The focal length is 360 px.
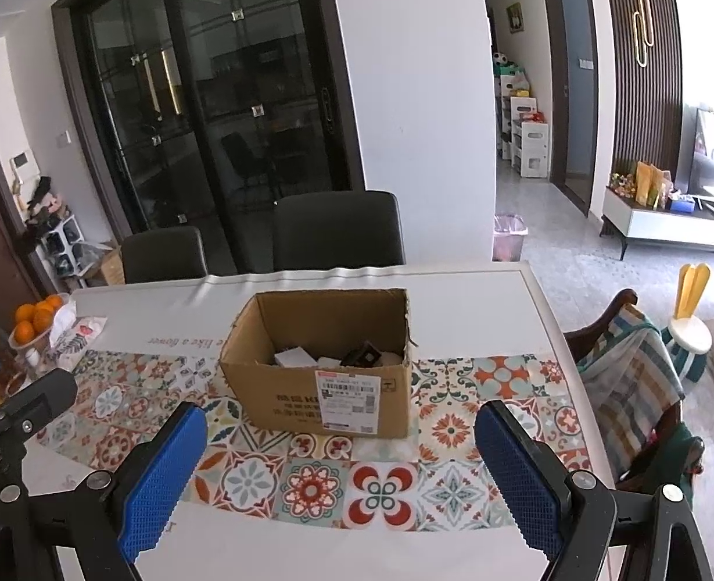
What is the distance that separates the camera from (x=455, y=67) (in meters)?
1.210

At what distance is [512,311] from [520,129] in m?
3.307

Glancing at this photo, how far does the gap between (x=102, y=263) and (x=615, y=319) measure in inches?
93.30

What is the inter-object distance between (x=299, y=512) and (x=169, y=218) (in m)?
2.036

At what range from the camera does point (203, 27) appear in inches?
48.69

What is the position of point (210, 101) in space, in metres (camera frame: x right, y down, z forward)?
(-0.704, -0.935, 1.473)

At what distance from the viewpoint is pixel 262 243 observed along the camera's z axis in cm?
192.0

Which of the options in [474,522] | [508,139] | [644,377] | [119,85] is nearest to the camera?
[474,522]

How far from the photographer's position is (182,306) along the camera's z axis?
80.8cm

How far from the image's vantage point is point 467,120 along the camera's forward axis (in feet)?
4.384

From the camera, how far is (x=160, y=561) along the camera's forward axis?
317 millimetres

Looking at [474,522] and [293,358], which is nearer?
[474,522]

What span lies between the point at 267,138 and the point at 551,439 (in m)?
1.647

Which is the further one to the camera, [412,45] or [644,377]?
[412,45]

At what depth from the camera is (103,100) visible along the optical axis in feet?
4.772

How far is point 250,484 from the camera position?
0.421 m

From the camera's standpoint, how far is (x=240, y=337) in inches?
18.76

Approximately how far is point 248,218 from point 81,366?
130.4cm

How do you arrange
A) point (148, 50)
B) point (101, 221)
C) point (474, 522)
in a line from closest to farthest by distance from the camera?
1. point (474, 522)
2. point (148, 50)
3. point (101, 221)

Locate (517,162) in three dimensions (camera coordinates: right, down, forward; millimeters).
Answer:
(1732, -1386, 3420)

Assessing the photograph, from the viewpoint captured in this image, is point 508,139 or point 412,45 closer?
point 412,45

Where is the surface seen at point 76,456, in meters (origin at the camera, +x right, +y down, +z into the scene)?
(-0.512, 0.299, 0.454)

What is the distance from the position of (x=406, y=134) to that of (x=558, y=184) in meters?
2.578
